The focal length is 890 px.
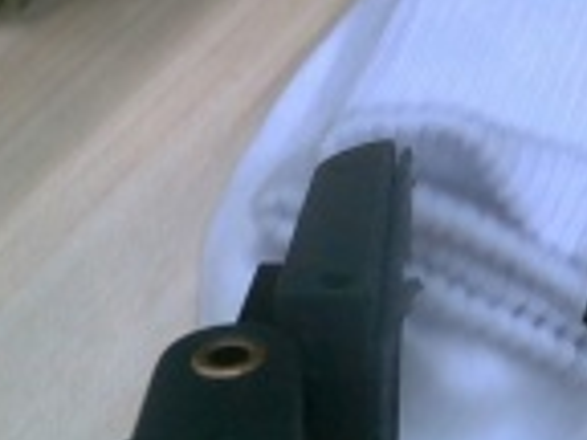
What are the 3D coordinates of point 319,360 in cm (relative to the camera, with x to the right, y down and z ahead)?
(0.2, 1.1, 6.8)

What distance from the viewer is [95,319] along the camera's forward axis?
0.147 meters

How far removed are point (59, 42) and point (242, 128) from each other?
3.8 cm

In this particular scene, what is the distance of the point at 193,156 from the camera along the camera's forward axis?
162 millimetres

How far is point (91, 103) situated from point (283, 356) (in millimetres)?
111

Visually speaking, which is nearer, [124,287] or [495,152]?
[495,152]

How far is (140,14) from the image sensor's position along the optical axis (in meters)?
0.175

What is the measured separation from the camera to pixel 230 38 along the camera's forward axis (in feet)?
0.577

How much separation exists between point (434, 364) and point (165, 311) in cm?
5.1

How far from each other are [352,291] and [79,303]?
0.291 feet

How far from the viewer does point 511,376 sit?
0.116 m

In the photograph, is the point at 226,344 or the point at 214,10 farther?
the point at 214,10

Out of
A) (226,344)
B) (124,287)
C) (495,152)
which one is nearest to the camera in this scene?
(226,344)

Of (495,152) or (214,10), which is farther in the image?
(214,10)

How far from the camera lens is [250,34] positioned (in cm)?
17.7

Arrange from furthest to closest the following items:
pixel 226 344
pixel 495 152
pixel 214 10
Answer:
pixel 214 10, pixel 495 152, pixel 226 344

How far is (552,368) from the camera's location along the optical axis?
11.5 cm

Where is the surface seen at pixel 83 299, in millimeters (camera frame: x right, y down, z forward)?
(-33, 12, 148)

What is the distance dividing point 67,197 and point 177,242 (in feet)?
0.065

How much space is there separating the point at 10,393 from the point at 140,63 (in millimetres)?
64

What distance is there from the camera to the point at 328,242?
7.5 centimetres

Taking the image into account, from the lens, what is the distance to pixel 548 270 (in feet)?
0.372

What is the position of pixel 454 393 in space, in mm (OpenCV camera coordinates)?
(21, 23, 116)
